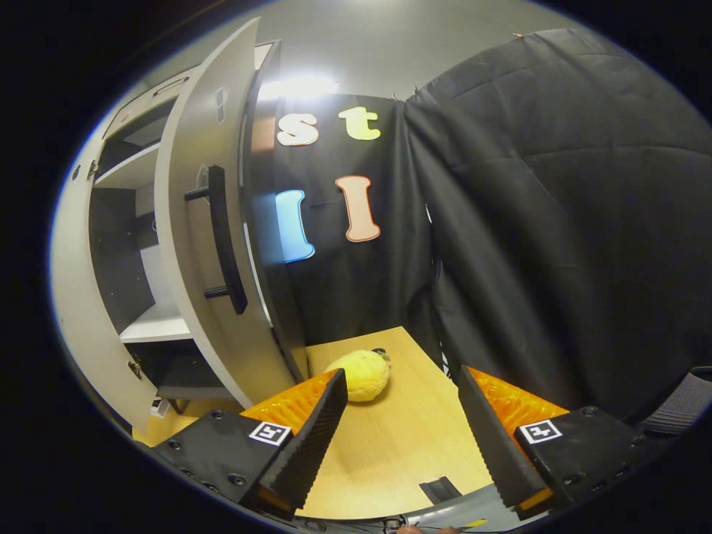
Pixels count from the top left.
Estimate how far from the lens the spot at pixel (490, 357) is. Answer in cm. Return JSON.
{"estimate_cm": 79.8}
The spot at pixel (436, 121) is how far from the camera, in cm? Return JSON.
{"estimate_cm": 82.8}
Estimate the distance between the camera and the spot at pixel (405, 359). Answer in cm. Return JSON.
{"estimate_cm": 73.3}
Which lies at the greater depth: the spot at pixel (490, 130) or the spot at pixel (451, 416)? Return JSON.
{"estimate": "spot at pixel (490, 130)"}
